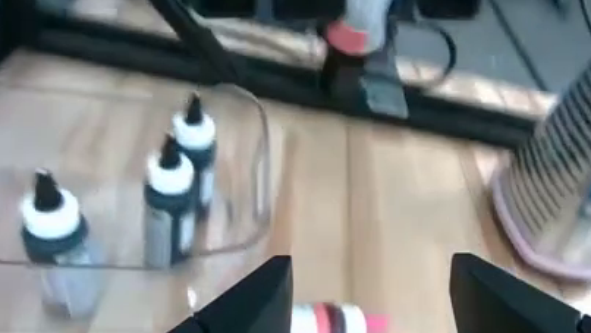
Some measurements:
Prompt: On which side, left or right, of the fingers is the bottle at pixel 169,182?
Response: left

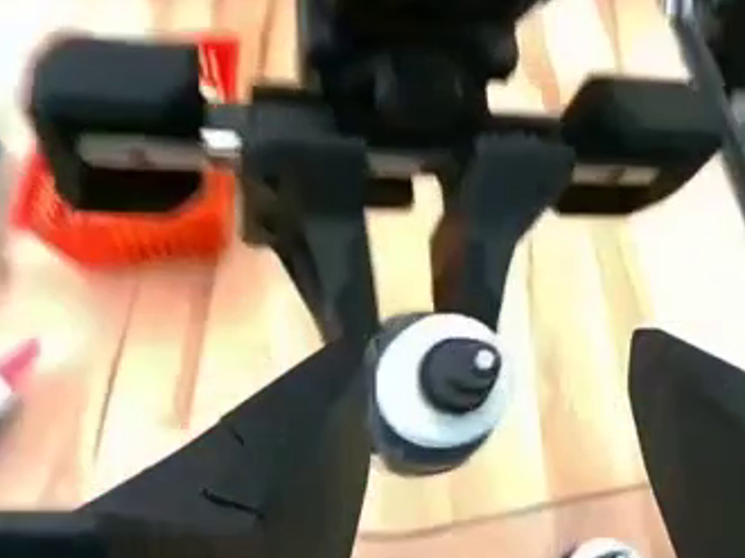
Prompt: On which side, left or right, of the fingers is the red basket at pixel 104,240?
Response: left

